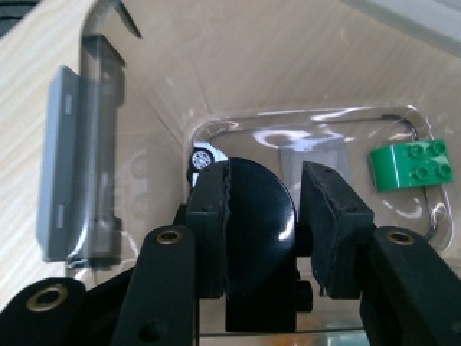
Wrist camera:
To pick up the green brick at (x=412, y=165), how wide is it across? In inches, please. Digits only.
1.2

